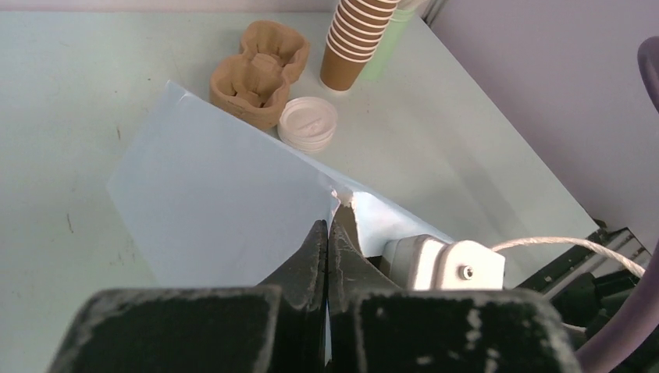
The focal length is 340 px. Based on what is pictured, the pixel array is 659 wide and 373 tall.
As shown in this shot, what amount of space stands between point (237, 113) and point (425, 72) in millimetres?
505

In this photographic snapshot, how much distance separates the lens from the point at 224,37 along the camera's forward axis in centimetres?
63.6

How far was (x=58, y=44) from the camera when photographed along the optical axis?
1.673 feet

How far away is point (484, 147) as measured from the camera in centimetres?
70.8

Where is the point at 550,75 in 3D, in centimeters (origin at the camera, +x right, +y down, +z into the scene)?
(50.5, -25.4, 75.5)

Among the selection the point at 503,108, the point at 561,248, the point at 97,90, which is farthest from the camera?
the point at 503,108

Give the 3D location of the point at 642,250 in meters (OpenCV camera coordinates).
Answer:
(0.654, 0.134, 0.688)

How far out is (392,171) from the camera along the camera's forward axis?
23.02 inches

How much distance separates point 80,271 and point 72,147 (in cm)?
17.0

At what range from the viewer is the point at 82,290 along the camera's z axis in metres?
0.354

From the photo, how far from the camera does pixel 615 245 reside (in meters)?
0.671

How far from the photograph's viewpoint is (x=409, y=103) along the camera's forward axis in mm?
703

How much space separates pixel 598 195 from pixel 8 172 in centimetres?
103.7

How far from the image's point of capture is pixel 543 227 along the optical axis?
0.634 m

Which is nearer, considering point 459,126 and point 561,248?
point 561,248

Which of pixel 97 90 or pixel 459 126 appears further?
pixel 459 126

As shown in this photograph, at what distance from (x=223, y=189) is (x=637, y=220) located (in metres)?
0.858

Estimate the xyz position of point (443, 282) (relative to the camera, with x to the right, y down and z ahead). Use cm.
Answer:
(4.3, 3.7, 12.6)

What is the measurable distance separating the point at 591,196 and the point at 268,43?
0.770 m

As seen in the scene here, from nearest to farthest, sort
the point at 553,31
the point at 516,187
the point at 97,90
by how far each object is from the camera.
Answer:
the point at 97,90
the point at 516,187
the point at 553,31

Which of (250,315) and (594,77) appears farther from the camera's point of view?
(594,77)

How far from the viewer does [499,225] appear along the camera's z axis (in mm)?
600

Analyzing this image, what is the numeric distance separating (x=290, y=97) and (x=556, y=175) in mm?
662
